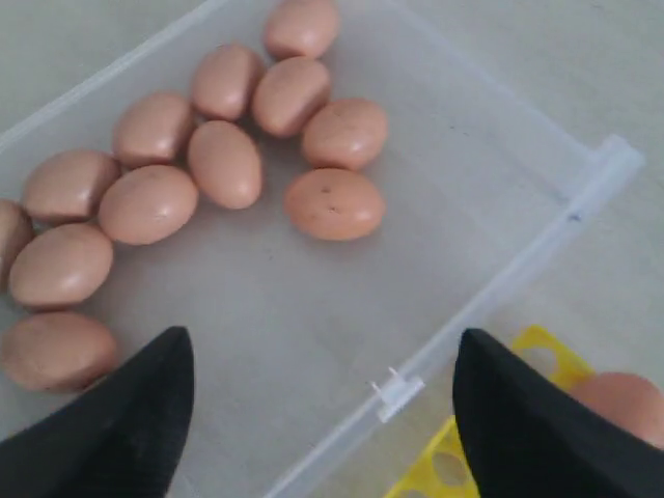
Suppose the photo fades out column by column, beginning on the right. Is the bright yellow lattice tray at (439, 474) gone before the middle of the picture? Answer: yes
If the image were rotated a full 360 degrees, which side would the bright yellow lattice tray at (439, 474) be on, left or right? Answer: right
